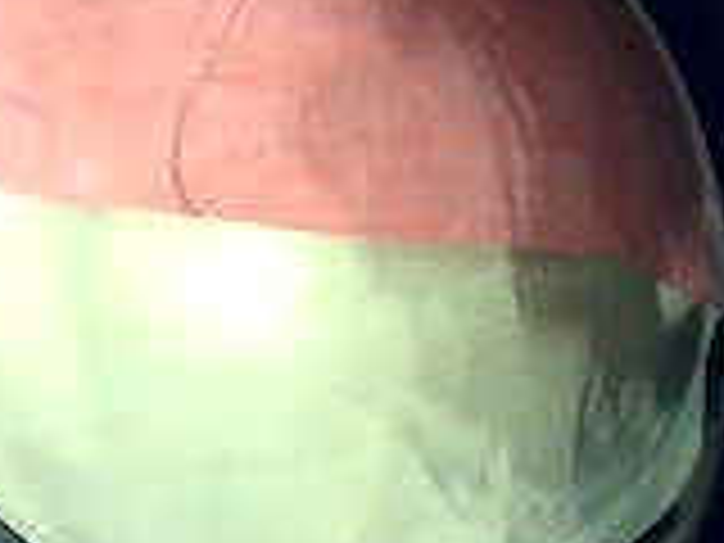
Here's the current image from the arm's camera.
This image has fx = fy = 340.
Q1. Is the separation between the surface at (373, 83) and the camera under 4.9 centimeters?
A1. No

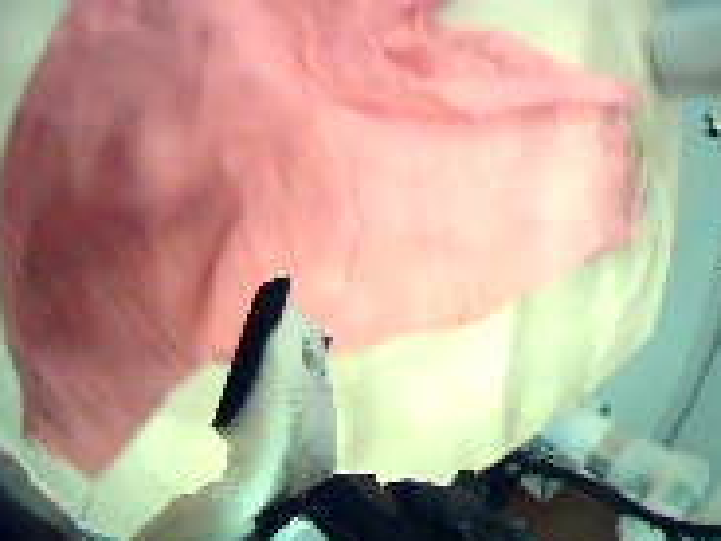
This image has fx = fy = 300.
Q2. Is the separation between the surface at (589, 429) and the camera under 18 centimeters?
A2. No

